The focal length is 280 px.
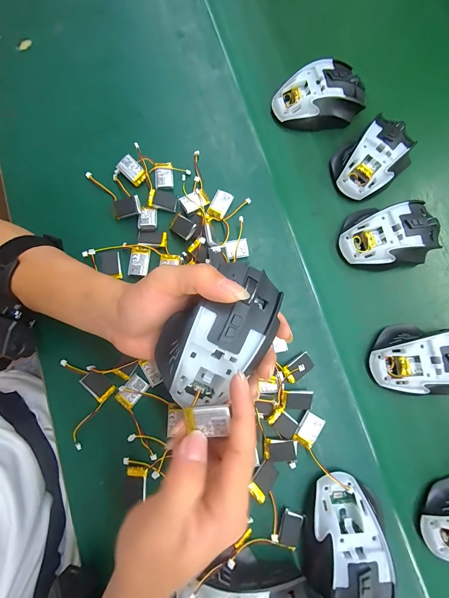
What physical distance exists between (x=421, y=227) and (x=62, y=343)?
39.7 centimetres

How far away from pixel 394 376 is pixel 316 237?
0.565 ft

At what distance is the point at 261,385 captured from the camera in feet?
0.927

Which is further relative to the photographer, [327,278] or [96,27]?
[96,27]

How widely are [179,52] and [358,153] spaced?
269mm

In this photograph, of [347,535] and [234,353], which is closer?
[234,353]

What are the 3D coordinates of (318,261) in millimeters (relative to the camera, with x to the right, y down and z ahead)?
(109, -43, 324)

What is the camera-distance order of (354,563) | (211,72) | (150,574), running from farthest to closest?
(211,72)
(354,563)
(150,574)

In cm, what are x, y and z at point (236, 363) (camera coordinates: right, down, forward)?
(0.9, 4.5, 19.4)

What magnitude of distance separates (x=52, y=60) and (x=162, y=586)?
55.8 centimetres

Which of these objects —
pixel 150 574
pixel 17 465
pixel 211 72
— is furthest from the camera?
pixel 211 72

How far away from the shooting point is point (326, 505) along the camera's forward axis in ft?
0.852

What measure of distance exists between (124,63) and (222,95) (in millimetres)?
145

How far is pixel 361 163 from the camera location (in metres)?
0.323

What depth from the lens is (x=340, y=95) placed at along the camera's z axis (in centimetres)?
32.9

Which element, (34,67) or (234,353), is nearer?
(234,353)

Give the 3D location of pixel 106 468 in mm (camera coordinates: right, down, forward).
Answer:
(-115, 166, 271)

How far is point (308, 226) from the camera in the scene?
0.327 meters

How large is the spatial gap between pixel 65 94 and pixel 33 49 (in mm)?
75

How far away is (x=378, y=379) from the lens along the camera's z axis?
0.296 m

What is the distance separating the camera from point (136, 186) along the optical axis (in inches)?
12.77

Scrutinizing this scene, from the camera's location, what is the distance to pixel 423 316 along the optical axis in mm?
319

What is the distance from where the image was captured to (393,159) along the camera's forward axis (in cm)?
31.7
